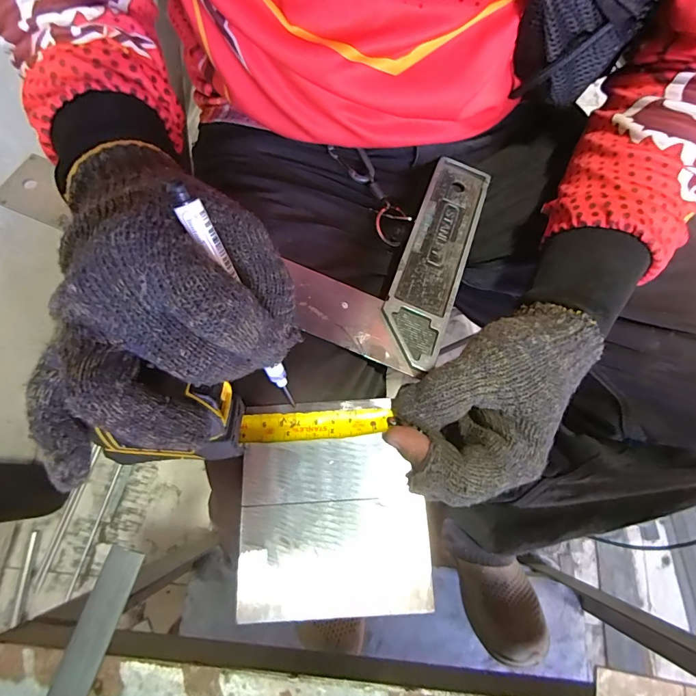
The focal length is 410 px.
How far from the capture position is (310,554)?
8.71 inches

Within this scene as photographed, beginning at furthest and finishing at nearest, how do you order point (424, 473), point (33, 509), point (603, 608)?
point (33, 509), point (603, 608), point (424, 473)

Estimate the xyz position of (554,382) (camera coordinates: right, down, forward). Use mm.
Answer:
(111, 19, 222)

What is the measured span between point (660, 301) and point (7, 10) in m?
0.47

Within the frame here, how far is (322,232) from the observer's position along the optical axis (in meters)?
0.30

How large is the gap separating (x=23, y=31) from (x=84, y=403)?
0.781ft

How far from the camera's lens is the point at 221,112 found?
0.35 meters

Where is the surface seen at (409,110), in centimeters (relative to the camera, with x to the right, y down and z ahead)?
(4.1, -15.9, 27.6)

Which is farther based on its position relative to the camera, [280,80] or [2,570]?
[2,570]

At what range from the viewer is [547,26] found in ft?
0.80

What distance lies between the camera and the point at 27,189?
0.27 m

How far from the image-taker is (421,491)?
216 mm

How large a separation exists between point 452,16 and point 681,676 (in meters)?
1.04

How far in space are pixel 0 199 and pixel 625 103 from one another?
0.41m

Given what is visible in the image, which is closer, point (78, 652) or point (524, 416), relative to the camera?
point (524, 416)

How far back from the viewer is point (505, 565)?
0.59 m

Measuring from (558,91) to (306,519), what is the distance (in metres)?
0.33

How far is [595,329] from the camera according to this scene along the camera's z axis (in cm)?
24.1

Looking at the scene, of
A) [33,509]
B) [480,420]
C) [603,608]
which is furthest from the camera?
[33,509]

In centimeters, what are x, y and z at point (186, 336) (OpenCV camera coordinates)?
(-6.9, -0.5, 17.5)

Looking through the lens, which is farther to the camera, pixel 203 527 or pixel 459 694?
pixel 203 527

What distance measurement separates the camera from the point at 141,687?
26.5cm

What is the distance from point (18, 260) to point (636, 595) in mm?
1301
